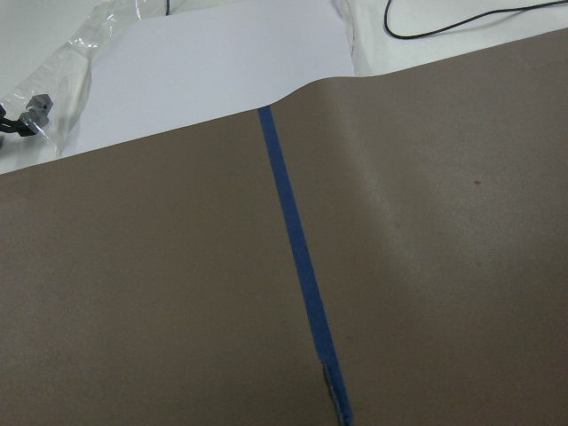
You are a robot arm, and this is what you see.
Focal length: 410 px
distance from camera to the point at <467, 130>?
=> 29 centimeters from the camera.
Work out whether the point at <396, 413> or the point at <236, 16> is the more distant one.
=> The point at <236, 16> is farther.
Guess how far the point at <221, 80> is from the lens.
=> I'd say 50 centimeters.
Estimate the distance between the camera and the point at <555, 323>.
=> That's 22 centimeters.
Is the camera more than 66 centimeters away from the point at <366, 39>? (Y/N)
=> N
